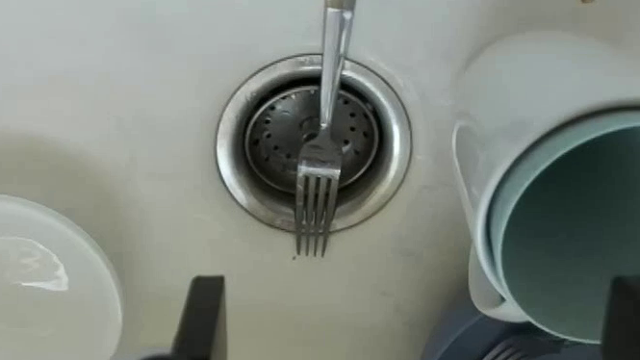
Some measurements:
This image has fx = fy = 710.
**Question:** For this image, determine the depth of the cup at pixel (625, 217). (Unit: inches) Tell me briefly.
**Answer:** It's 12 in away.

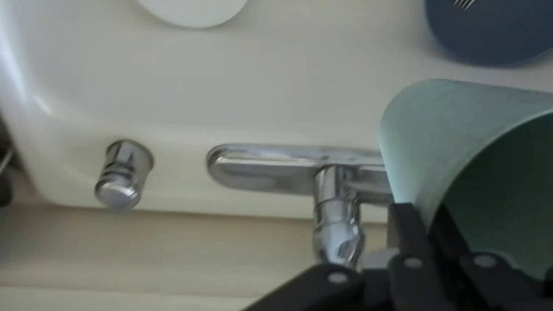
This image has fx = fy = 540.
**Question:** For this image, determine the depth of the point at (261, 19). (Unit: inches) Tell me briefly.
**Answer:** It's 25 in away.

